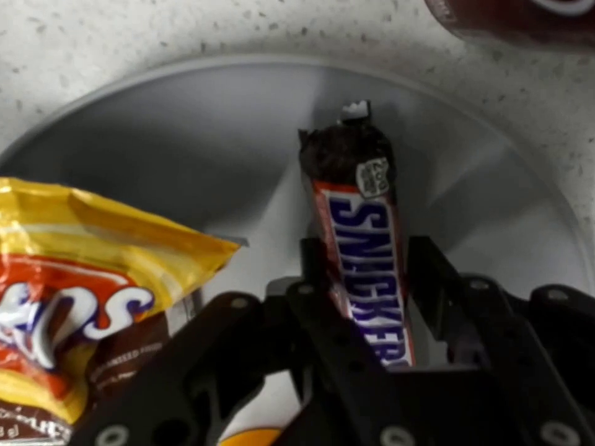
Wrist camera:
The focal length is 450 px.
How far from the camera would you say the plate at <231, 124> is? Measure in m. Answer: 0.151 meters
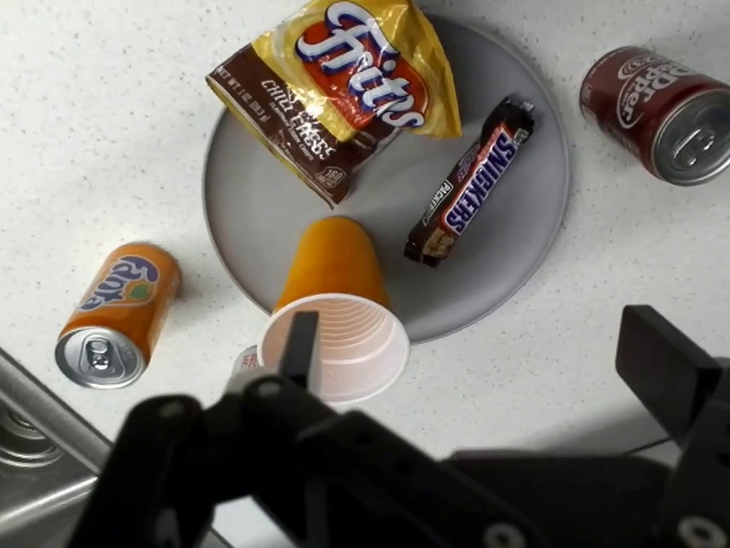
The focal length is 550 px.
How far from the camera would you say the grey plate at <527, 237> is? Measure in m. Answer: 0.436 meters
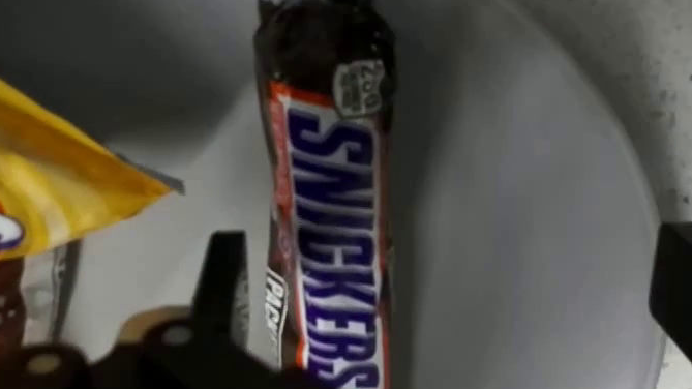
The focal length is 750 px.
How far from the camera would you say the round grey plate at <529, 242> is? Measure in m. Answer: 0.203 meters
